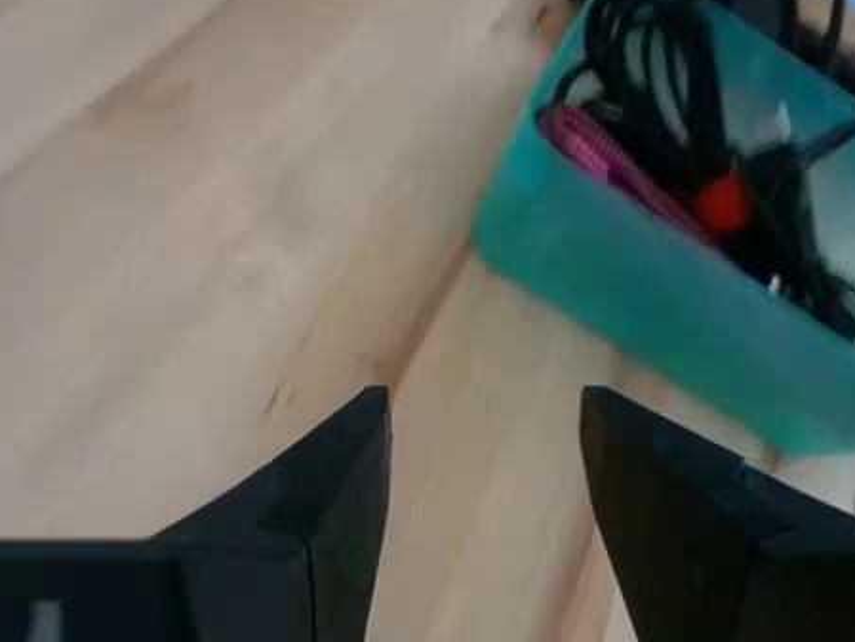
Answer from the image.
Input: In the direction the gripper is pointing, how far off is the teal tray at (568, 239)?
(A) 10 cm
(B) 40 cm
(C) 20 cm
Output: (A)
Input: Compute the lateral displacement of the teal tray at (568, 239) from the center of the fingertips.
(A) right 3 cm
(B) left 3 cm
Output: (A)
